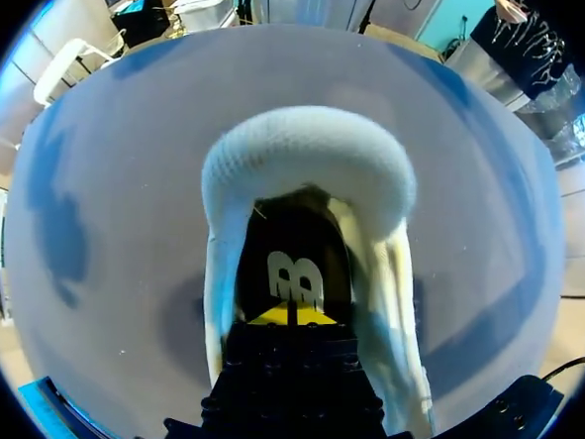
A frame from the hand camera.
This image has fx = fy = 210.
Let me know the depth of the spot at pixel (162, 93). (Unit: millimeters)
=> 162
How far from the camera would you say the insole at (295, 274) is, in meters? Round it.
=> 0.10
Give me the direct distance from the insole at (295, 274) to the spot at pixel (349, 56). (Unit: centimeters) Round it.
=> 24
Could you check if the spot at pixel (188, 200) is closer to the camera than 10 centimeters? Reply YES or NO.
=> NO
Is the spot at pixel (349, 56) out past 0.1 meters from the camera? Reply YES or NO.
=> YES
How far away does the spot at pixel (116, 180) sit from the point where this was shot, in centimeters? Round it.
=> 15
